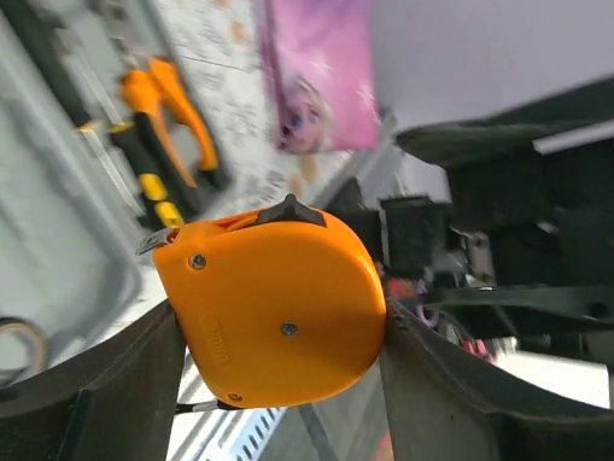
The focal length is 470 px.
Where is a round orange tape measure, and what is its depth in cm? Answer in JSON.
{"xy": [278, 311], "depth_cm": 12.9}
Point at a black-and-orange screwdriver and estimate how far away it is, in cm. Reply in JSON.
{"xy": [36, 45], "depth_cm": 25.2}
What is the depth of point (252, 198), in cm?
44.9
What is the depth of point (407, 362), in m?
0.099
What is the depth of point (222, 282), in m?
0.125
